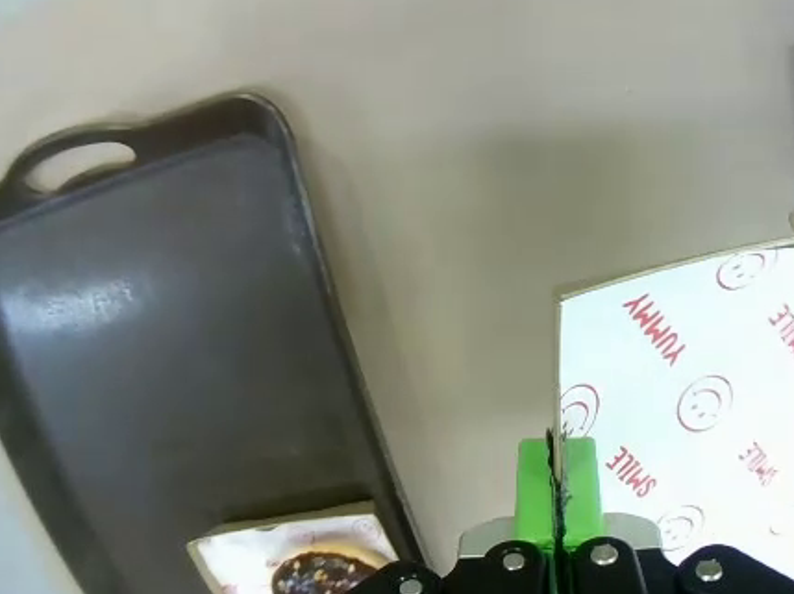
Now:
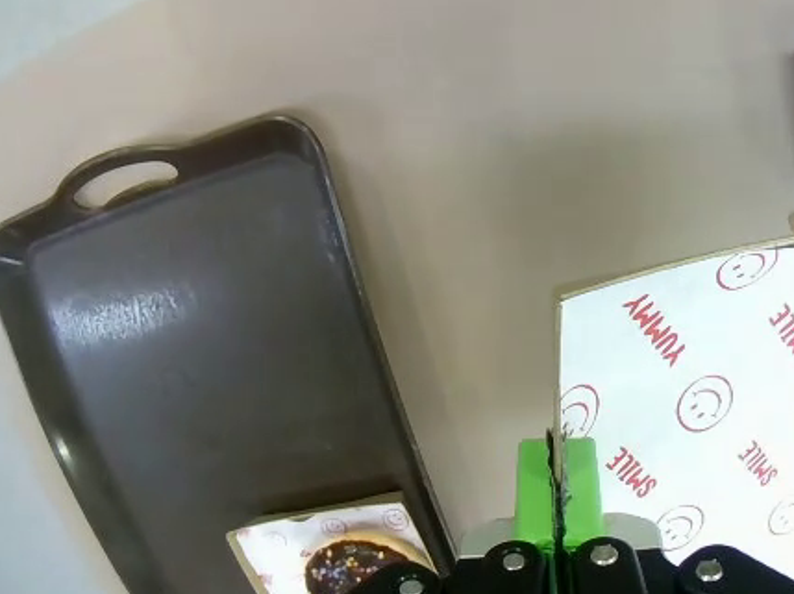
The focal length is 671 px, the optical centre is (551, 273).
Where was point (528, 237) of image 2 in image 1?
[513, 232]
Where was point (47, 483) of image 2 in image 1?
[1, 487]
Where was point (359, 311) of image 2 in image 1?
[329, 309]
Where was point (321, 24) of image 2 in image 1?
out of view
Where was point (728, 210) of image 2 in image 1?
[727, 207]
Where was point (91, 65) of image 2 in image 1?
[48, 38]
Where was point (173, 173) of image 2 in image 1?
[130, 155]
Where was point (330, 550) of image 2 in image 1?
[297, 561]
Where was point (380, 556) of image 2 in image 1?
[351, 568]
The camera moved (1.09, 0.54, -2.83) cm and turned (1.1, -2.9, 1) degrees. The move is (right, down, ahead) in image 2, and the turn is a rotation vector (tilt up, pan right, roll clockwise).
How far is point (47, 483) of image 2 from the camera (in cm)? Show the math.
Same point in image 1: (1, 487)
Lens distortion: too large to triangulate
Depth by eye ~ 42.0 cm
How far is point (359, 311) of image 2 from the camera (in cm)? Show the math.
Same point in image 1: (329, 309)
Lens distortion: too large to triangulate
Depth by eye ~ 38.3 cm
